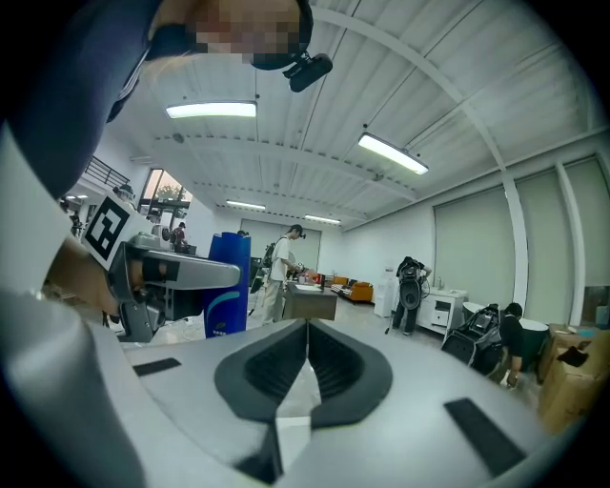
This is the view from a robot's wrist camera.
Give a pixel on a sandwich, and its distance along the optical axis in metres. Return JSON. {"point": null, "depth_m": null}
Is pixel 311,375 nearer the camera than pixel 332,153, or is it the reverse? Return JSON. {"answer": "pixel 311,375"}
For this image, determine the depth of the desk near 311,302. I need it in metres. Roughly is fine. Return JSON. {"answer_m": 1.5}
